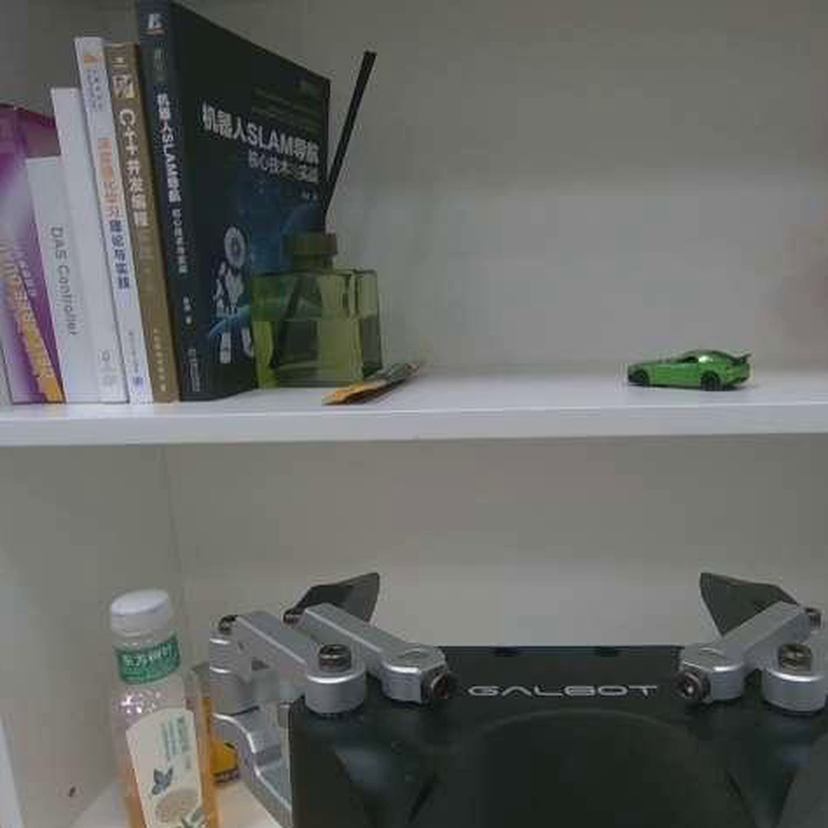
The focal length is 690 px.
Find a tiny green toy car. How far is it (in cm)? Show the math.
Location: (703, 367)
Endpoints: (629, 370), (750, 370)
Span in the image = 750 - 629 = 121 px
True span ≈ 7.9 cm
Depth = focal length · true span / span in the image = 690 · 7.9 / 121 = 45.0 cm
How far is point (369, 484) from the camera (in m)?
0.681
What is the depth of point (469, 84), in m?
0.597
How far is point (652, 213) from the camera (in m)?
0.607
